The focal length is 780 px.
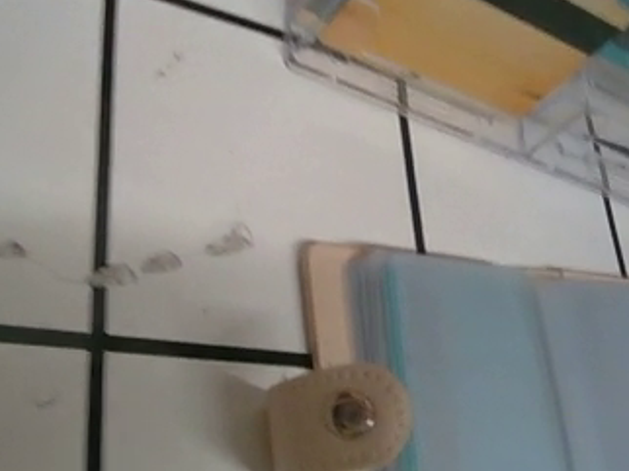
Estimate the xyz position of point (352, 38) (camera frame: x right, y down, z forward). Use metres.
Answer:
(0.011, -0.060, 0.238)

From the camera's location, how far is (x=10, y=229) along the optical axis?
165 millimetres

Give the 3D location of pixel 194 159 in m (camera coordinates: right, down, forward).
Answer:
(-0.031, -0.020, 0.200)

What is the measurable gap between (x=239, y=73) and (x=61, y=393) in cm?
10.4

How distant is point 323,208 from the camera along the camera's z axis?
0.719 ft

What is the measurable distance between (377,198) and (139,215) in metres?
0.078

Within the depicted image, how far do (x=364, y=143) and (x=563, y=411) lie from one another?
3.92 inches

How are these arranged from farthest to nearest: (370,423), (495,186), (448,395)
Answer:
1. (495,186)
2. (448,395)
3. (370,423)

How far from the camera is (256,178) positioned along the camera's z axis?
0.209 metres

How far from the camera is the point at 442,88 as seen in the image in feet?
0.855

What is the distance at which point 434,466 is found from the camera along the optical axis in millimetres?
198

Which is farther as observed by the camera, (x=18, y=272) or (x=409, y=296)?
(x=409, y=296)

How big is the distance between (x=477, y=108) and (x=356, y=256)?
0.084 metres

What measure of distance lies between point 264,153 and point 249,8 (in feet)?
0.158

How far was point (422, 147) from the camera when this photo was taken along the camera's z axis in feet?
0.828

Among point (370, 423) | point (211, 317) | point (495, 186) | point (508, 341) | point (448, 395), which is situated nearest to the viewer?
point (370, 423)

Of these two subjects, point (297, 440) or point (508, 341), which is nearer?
point (297, 440)

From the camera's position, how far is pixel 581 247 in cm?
28.2

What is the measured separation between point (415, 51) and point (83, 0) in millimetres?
104

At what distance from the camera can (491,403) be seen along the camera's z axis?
0.708ft

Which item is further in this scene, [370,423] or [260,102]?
[260,102]

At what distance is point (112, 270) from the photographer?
176 mm

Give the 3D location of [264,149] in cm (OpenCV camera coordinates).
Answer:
(-1.4, -2.4, 21.4)
